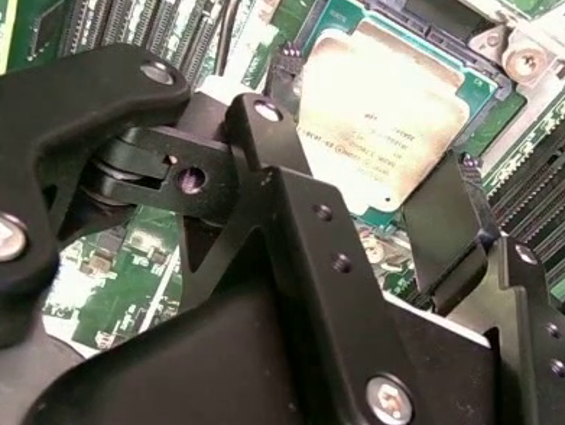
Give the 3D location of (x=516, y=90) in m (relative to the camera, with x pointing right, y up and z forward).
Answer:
(0.058, 0.030, 0.140)

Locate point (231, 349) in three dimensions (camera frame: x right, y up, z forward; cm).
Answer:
(-0.6, -1.7, 7.1)

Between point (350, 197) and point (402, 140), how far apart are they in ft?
0.073

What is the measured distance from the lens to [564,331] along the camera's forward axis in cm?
9.8

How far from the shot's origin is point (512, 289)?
0.343 feet

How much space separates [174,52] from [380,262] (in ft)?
0.280

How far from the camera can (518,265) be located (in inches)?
4.53

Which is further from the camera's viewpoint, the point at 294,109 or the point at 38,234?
the point at 294,109

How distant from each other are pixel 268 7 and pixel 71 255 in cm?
11.1

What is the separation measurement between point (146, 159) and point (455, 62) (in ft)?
0.248

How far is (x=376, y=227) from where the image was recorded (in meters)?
0.168

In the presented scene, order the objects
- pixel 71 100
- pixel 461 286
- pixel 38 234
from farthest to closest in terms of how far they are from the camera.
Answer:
pixel 461 286 > pixel 71 100 > pixel 38 234

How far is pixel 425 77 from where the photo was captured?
137 mm

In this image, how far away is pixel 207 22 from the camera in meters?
0.141

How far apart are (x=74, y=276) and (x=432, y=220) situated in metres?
0.128

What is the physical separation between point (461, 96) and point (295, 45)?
0.138 ft

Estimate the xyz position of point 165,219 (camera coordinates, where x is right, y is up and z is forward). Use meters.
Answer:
(-0.036, -0.002, 0.184)

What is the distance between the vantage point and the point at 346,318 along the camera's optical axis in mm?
73

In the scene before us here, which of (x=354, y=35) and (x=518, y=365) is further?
(x=354, y=35)

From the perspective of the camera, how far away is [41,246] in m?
0.068

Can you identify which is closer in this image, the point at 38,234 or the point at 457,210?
the point at 38,234

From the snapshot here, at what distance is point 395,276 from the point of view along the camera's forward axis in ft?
0.607

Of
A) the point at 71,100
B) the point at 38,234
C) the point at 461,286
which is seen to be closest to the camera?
the point at 38,234
